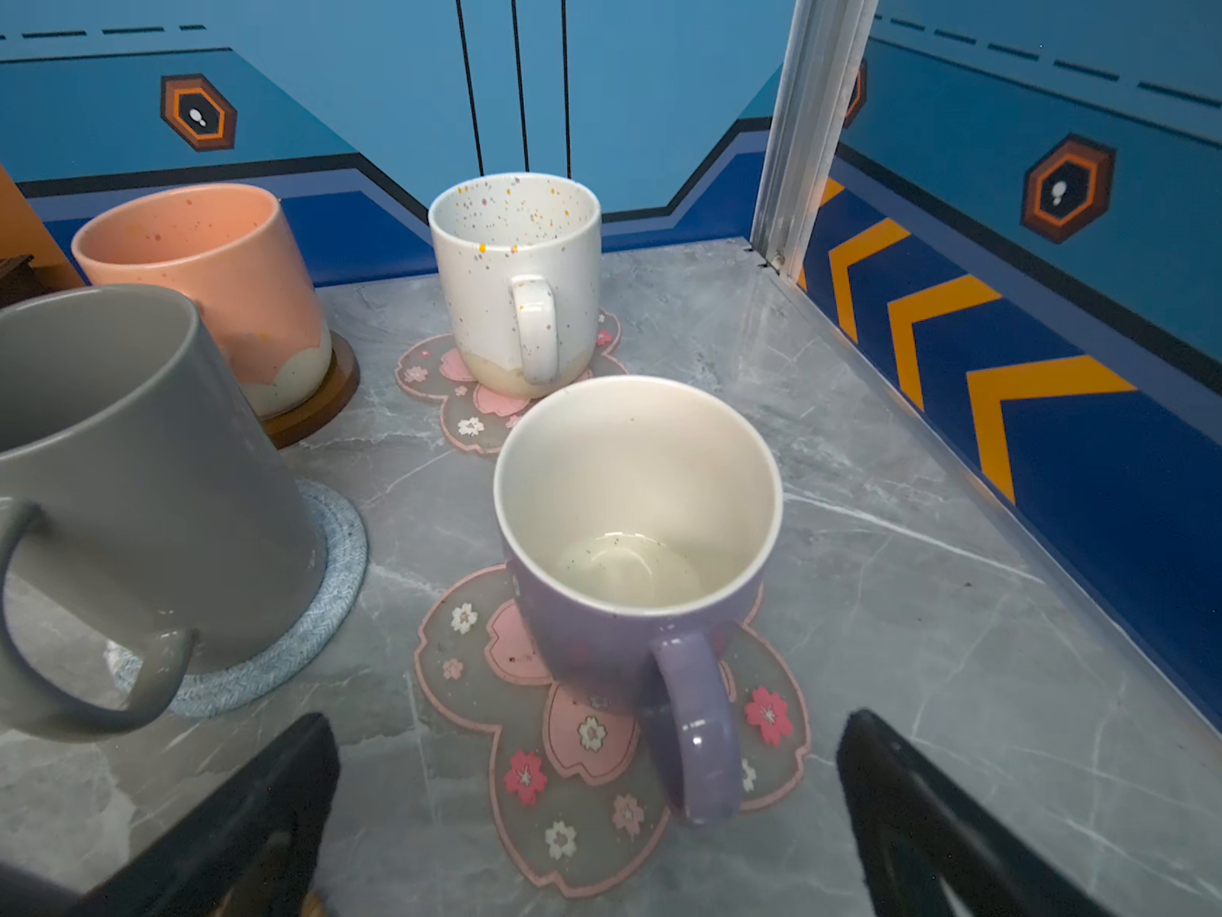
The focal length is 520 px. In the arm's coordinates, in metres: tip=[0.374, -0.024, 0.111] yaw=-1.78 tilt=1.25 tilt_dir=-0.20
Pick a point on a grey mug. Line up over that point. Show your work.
Grey mug: at (108, 444)
Going straight down, the gripper lands at: (589, 848)
Offset right in the image ≈ -0.122 m
Offset up in the image ≈ 0.065 m
Image right, in the arm's axes = (cos(yaw), sin(yaw)) = (cos(-1.78), sin(-1.78)) = (-0.208, -0.978)
Image up, in the arm's axes = (-sin(yaw), cos(yaw)) = (0.978, -0.208)
Move = offset right × image right + offset up × image up = -0.122 × (-0.208, -0.978) + 0.065 × (0.978, -0.208) = (0.089, 0.106) m
Target = tip + move = (0.374, -0.024) + (0.089, 0.106) = (0.463, 0.082) m
Length of the move = √(0.089² + 0.106²) = 0.138 m
Already lined up (within 0.02 m)? 0.138 ≥ 0.02, so no
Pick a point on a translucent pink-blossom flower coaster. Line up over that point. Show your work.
Translucent pink-blossom flower coaster: at (585, 818)
Going straight down, the gripper lands at: (589, 848)
Offset right in the image ≈ -0.002 m
Offset up in the image ≈ 0.008 m
Image right, in the arm's axes = (cos(yaw), sin(yaw)) = (cos(-1.78), sin(-1.78)) = (-0.208, -0.978)
Image up, in the arm's axes = (-sin(yaw), cos(yaw)) = (0.978, -0.208)
Move = offset right × image right + offset up × image up = -0.002 × (-0.208, -0.978) + 0.008 × (0.978, -0.208) = (0.008, 0.000) m
Target = tip + move = (0.374, -0.024) + (0.008, 0.000) = (0.382, -0.024) m
Length of the move = √(0.008² + 0.000²) = 0.008 m
Already lined up (within 0.02 m)? 0.008 < 0.02, so yes
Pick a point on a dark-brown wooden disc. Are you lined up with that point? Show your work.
Dark-brown wooden disc: at (323, 398)
Going straight down, the gripper lands at: (589, 848)
Offset right in the image ≈ -0.154 m
Offset up in the image ≈ 0.204 m
Image right, in the arm's axes = (cos(yaw), sin(yaw)) = (cos(-1.78), sin(-1.78)) = (-0.208, -0.978)
Image up, in the arm's axes = (-sin(yaw), cos(yaw)) = (0.978, -0.208)
Move = offset right × image right + offset up × image up = -0.154 × (-0.208, -0.978) + 0.204 × (0.978, -0.208) = (0.232, 0.108) m
Target = tip + move = (0.374, -0.024) + (0.232, 0.108) = (0.606, 0.084) m
Length of the move = √(0.232² + 0.108²) = 0.256 m
Lined up (within 0.02 m)? 0.256 ≥ 0.02, so no
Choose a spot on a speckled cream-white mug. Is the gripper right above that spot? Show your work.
Speckled cream-white mug: at (512, 277)
Going straight down, the gripper lands at: (589, 848)
Offset right in the image ≈ -0.033 m
Offset up in the image ≈ 0.197 m
Image right, in the arm's axes = (cos(yaw), sin(yaw)) = (cos(-1.78), sin(-1.78)) = (-0.208, -0.978)
Image up, in the arm's axes = (-sin(yaw), cos(yaw)) = (0.978, -0.208)
Move = offset right × image right + offset up × image up = -0.033 × (-0.208, -0.978) + 0.197 × (0.978, -0.208) = (0.200, -0.009) m
Target = tip + move = (0.374, -0.024) + (0.200, -0.009) = (0.574, -0.033) m
Length of the move = √(0.200² + (-0.009)²) = 0.200 m
Lined up (within 0.02 m)? 0.200 ≥ 0.02, so no
